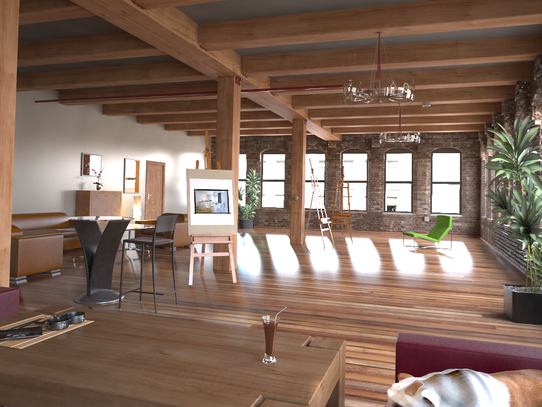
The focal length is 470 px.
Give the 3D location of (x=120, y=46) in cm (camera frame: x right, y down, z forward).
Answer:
(-205, -184, 639)

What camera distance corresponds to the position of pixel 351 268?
789cm

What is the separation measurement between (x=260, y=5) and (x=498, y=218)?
351 centimetres

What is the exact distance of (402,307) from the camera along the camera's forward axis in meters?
5.26

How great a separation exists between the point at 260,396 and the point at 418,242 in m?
11.7

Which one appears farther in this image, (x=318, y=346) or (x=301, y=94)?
(x=301, y=94)

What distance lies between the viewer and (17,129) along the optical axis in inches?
368

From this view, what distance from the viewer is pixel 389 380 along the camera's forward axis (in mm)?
3156

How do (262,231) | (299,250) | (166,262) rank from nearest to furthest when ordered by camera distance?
(166,262), (299,250), (262,231)

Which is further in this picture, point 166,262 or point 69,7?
point 166,262

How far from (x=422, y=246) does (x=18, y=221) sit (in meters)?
9.04

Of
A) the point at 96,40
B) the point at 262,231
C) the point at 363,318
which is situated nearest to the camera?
the point at 363,318

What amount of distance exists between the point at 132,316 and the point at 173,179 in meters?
12.8

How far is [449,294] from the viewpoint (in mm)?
6006

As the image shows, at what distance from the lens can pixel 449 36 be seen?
6287 millimetres

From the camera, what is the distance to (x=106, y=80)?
323 inches

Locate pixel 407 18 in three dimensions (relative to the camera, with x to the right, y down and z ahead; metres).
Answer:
(1.52, -1.81, 5.20)

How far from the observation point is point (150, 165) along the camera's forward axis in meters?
13.8

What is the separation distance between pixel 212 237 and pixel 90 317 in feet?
13.0

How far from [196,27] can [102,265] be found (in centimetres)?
314

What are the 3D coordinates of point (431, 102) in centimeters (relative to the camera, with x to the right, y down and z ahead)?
(321, -158, 937)

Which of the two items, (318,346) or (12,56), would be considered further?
(12,56)

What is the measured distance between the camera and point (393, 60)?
667 cm
